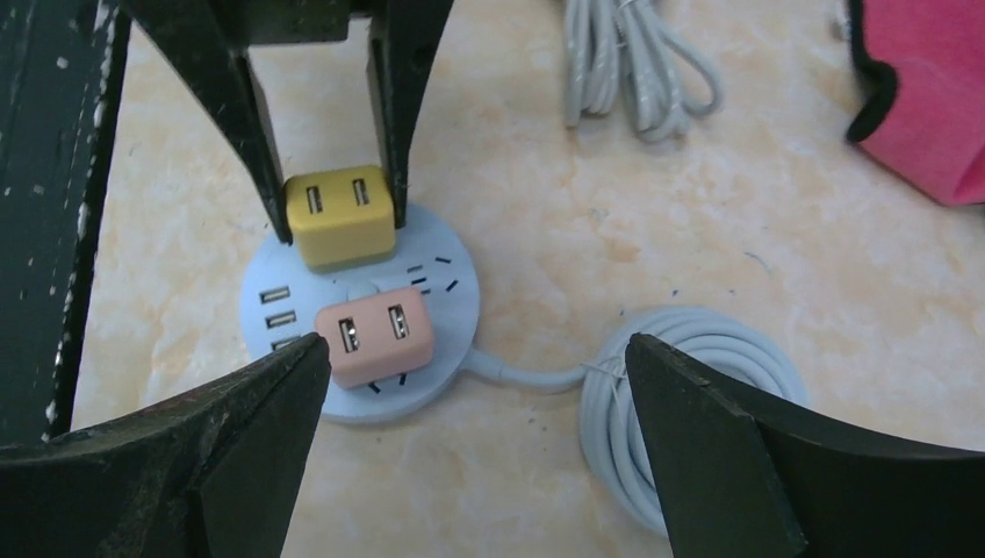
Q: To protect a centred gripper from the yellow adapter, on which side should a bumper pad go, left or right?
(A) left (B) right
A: (A) left
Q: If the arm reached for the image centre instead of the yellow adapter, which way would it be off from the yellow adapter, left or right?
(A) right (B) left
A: (A) right
